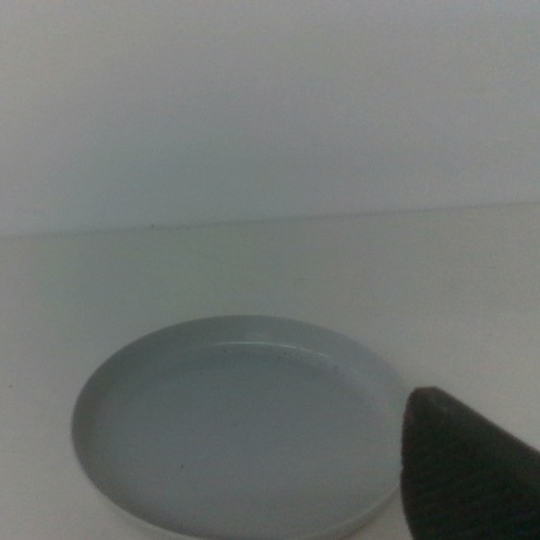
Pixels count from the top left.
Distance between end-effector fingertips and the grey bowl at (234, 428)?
261 millimetres
